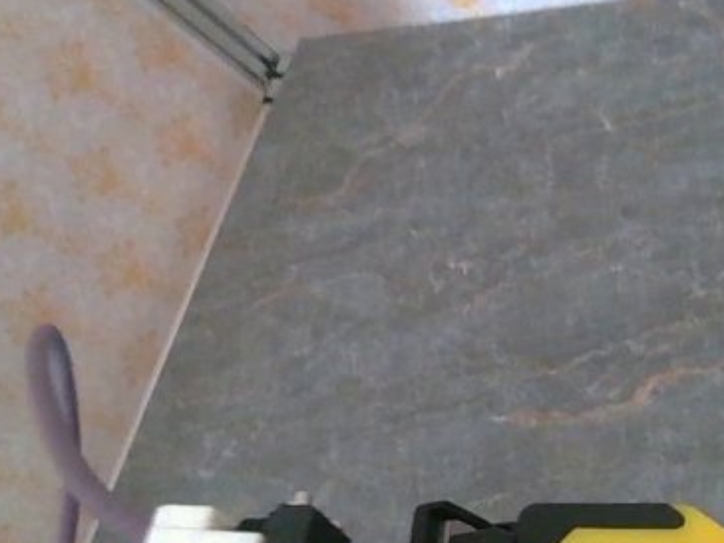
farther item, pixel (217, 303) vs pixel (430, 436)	Pixel (217, 303).
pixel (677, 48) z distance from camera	51 cm.
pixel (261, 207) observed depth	73 cm.
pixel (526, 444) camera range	47 cm.
